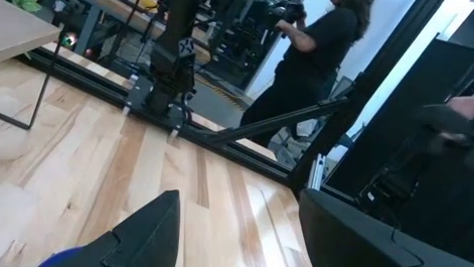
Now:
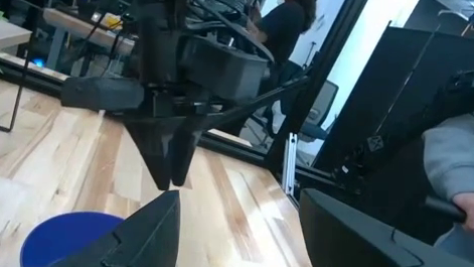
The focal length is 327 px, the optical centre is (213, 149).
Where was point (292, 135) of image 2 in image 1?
[320, 156]
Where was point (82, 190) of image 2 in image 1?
[94, 205]
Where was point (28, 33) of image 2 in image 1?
[57, 31]
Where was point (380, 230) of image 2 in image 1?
on the gripper
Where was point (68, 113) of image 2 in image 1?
[92, 109]
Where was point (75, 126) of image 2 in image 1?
[97, 125]
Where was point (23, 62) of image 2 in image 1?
[54, 48]
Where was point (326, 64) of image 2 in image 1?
[369, 88]
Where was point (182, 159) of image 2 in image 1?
moved
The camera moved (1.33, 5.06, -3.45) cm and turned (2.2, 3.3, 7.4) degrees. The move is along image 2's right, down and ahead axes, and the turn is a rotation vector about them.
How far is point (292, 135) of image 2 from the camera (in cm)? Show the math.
Same point in image 1: (320, 156)
Lens distortion: small
Corrected for the turn = (320, 156) rotated by (-2.2, -3.3, -7.4) degrees = (300, 156)
Parallax in y = 156 − 135 = 21 px
Pixels from centre = 156 − 149 = 7 px
Depth = (focal length × move down − pixels from centre × move ahead) ÷ parallax = (327 × 5.06 − 7 × (-3.45)) ÷ 21 = (1654.62 − (-24.15)) ÷ 21 = 1678.77 ÷ 21 = 79.9 cm
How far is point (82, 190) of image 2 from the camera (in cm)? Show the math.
Same point in image 1: (94, 205)
Lens distortion: small
Corrected for the turn = (94, 205) rotated by (-2.2, -3.3, -7.4) degrees = (81, 236)
Parallax in y = 236 − 190 = 46 px
Pixels from centre = 236 − 149 = 87 px
Depth = (focal length × move down − pixels from centre × move ahead) ÷ parallax = (327 × 5.06 − 87 × (-3.45)) ÷ 46 = (1654.62 − (-300.15)) ÷ 46 = 1954.77 ÷ 46 = 42.5 cm
